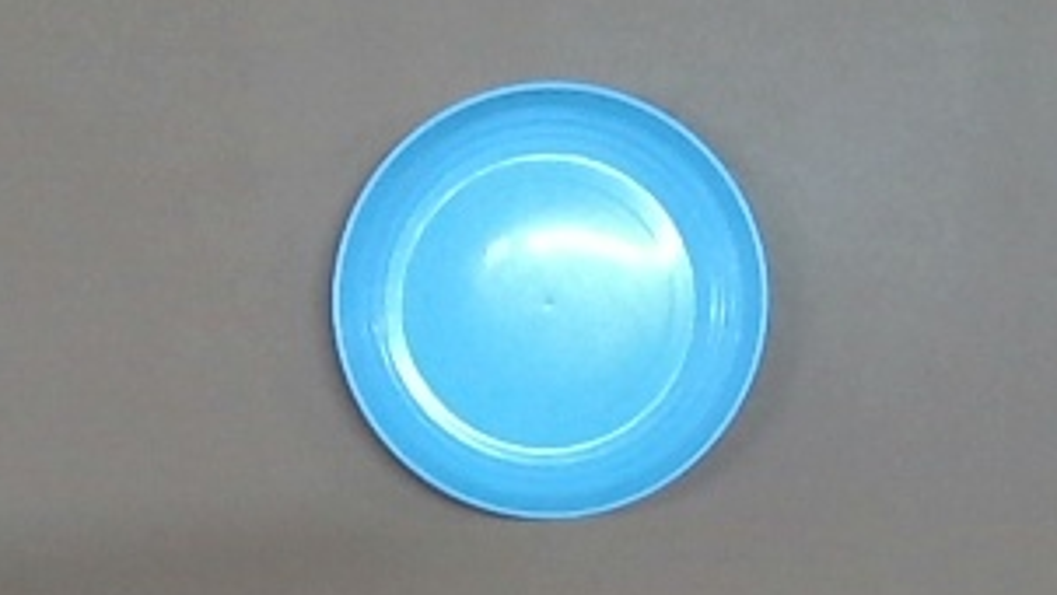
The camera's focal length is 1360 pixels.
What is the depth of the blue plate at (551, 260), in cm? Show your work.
Actual size ~ 19.5 cm
Opposite edges: (549, 85), (549, 516)
Apparent size = 516 - 85 = 431 px
Distance from the camera = focal length * actual size / apparent size = 1360 * 19.5 / 431 = 61.5 cm
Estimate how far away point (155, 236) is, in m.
0.639
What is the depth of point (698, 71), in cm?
62.5
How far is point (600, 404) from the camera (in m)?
0.636
